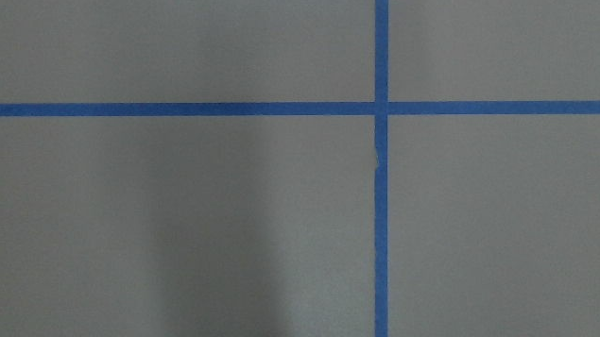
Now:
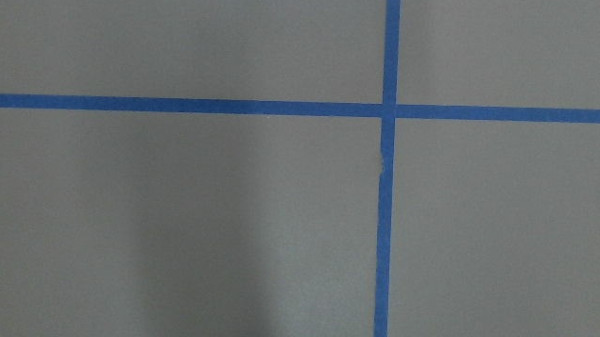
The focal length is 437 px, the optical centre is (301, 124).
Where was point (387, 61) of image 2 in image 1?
[378, 61]
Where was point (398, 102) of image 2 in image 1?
[390, 99]
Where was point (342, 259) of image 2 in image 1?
[342, 251]
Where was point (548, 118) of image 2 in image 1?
[536, 110]
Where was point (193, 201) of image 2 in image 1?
[198, 200]
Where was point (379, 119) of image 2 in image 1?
[372, 117]
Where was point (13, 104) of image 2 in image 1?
[29, 113]
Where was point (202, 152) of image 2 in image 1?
[206, 153]
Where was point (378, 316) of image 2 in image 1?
[378, 306]
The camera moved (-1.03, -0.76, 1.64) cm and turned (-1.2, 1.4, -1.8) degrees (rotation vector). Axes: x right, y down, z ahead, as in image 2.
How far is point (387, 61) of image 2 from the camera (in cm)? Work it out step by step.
In image 1: (378, 61)
Lens distortion: small
Corrected for the turn = (378, 61) rotated by (1.2, -1.4, 1.8) degrees = (369, 54)
Parallax in x = 369 - 387 = -18 px
Pixels from centre = 369 - 301 = 68 px
Depth = (focal length × move right - pixels from centre × move ahead) / parallax = (437 × (-1.03) - 68 × 1.64) / (-18) = (-450.11 - 111.52) / (-18) = -561.63 / (-18) = 31.2 cm
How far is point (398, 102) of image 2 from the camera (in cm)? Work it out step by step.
In image 1: (390, 99)
Lens distortion: small
Corrected for the turn = (390, 99) rotated by (1.2, -1.4, 1.8) degrees = (380, 93)
Parallax in x = 380 - 398 = -18 px
Pixels from centre = 380 - 301 = 79 px
Depth = (focal length × move right - pixels from centre × move ahead) / parallax = (437 × (-1.03) - 79 × 1.64) / (-18) = (-450.11 - 129.56) / (-18) = -579.67 / (-18) = 32.2 cm
